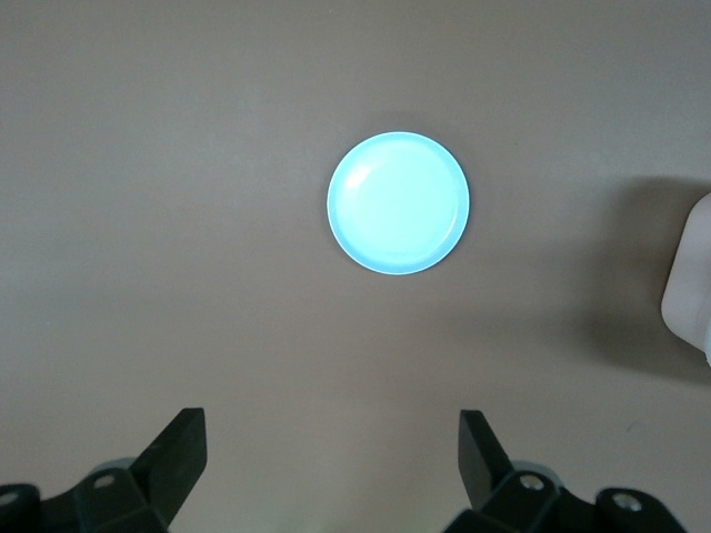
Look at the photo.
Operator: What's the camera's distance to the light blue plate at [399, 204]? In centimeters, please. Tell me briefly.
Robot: In this image, the depth of the light blue plate at [399, 204] is roughly 57.5 centimeters.
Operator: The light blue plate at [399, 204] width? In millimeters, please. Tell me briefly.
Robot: The span of the light blue plate at [399, 204] from edge to edge is 187 millimeters.
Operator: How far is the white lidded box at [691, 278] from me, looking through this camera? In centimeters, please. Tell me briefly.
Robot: The white lidded box at [691, 278] is at a depth of 49.4 centimeters.
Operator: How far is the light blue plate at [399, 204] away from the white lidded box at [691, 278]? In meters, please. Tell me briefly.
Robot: The light blue plate at [399, 204] and the white lidded box at [691, 278] are 0.354 meters apart.
